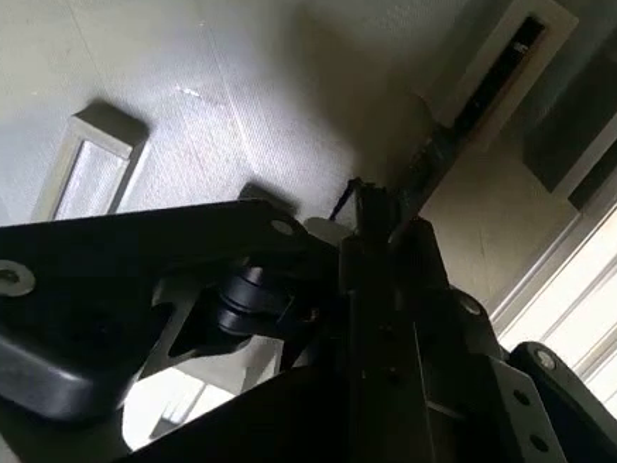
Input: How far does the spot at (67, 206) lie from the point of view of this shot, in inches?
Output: Close to 6.5 in.
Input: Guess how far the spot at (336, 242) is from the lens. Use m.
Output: 0.124 m from the camera.
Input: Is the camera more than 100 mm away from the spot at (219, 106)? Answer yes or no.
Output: Yes
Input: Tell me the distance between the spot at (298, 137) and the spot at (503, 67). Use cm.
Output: Just about 5.7 cm.
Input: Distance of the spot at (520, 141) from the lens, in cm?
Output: Close to 15.2 cm.
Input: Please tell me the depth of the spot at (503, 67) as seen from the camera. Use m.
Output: Estimated at 0.130 m.
